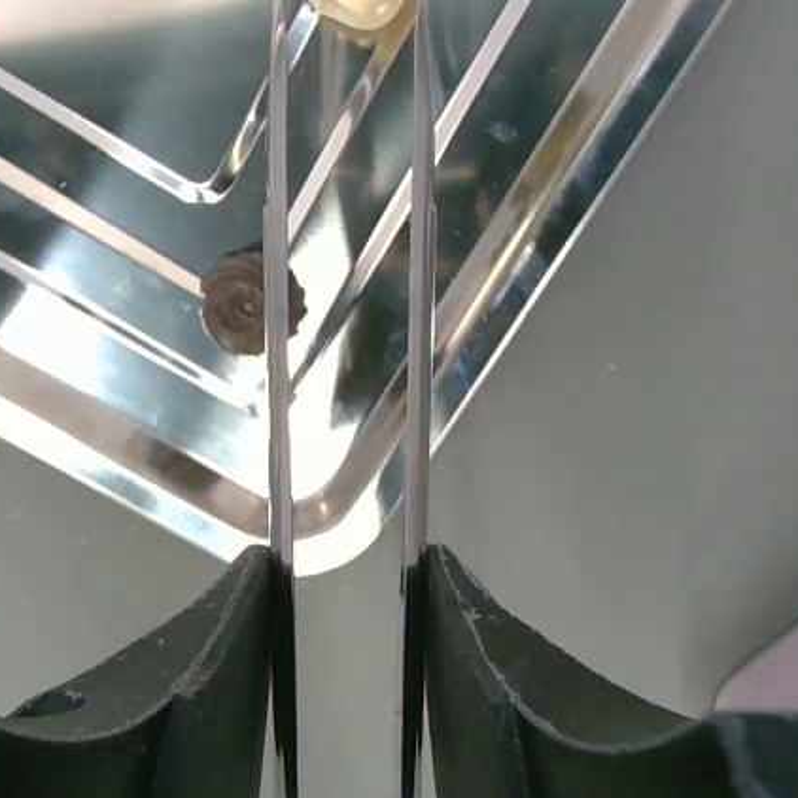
**Answer down or up: on screen, which way is the dark brown swirl located at (231, 307) from the big silver tray located at (10, 184)?**
Down

**right or left: where does the big silver tray located at (10, 184) have to go to get to the dark brown swirl located at (231, 307)?**
Right

